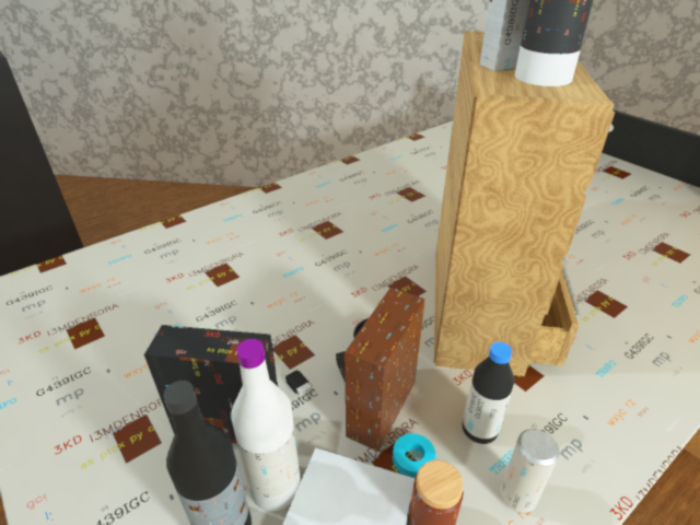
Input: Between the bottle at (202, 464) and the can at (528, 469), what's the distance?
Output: 41.1cm.
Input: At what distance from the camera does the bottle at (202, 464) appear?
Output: 54.2cm.
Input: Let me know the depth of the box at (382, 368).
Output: 65.7cm.
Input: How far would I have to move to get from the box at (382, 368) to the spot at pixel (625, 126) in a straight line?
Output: 136.4cm.
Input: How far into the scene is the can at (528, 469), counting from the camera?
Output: 63.8cm.
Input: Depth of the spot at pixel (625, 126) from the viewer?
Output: 156.4cm.
